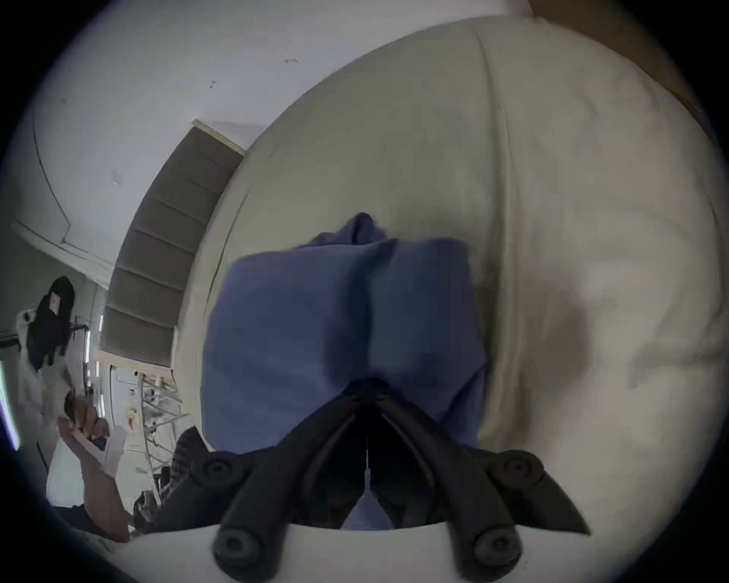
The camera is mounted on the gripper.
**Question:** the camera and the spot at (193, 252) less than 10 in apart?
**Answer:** No.

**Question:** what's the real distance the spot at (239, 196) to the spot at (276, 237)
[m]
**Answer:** Best guess: 0.384 m.

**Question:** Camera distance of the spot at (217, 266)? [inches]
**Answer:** 14.9 in from the camera.

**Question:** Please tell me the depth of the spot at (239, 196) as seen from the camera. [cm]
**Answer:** That's 47.4 cm.

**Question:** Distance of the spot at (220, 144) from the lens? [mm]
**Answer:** Roughly 800 mm from the viewpoint.

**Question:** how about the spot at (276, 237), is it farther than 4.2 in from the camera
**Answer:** Yes.

